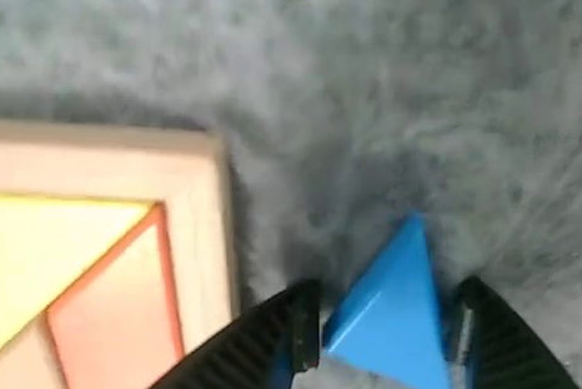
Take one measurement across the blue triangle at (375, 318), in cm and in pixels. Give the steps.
Physical size ≈ 2.4 cm
Edge pixels: (325, 329), (440, 306)
Size in the image = √((440 - 325)² + (329 - 306)²) = 117 px
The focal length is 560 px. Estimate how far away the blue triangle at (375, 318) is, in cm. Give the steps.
Depth = focal length · physical size / size in the image = 560 · 2.4 / 117 = 11.5 cm
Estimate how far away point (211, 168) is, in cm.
9.0
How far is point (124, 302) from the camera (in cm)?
10.4
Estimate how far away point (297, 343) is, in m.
0.105
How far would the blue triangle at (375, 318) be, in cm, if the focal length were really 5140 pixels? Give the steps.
Depth = focal length · physical size / size in the image = 5140 · 2.4 / 117 = 105.4 cm
